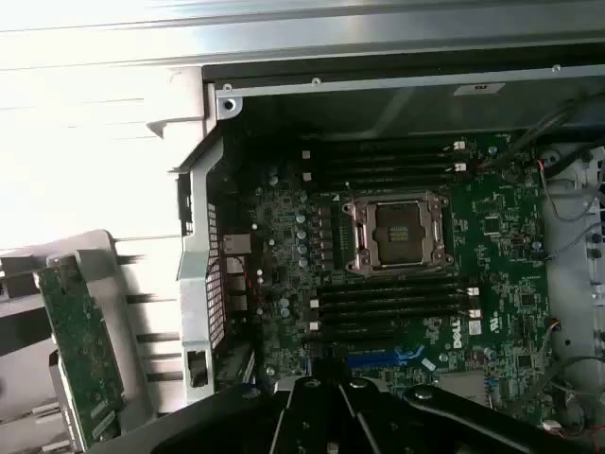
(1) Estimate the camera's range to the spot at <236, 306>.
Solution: 0.339 m
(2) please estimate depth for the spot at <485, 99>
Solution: 0.270 m
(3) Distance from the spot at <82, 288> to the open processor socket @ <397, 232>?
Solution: 0.291 m
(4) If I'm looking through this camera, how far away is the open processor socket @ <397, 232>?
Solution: 0.354 m
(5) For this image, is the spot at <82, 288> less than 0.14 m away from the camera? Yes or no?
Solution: no
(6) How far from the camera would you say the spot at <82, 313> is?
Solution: 0.321 m
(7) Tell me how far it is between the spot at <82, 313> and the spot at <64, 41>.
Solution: 0.276 m
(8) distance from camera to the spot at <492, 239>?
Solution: 0.358 m
